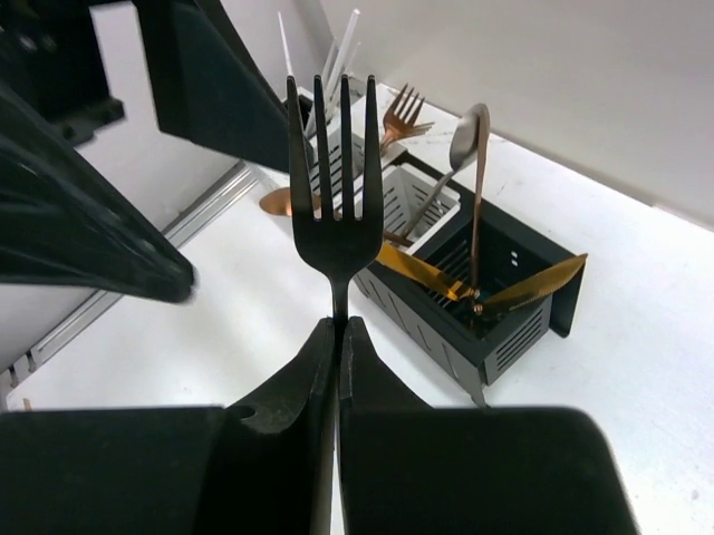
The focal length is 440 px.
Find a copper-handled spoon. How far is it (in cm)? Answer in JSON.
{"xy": [276, 203], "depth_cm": 36.1}
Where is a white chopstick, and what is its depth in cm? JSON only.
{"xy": [286, 50], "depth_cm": 70.6}
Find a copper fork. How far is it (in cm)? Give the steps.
Position in the image: (399, 117)
Endpoints: (386, 112), (418, 135)
Size in pixels = √((418 − 386)² + (135 − 112)²) = 39 px
Physical size ≈ 3.5 cm
Distance from the camera = focal length × physical size / size in pixels = 440 × 3.5 / 39 = 39.5 cm
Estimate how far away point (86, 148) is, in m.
0.599
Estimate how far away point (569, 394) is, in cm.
37.6
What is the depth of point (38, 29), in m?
0.146
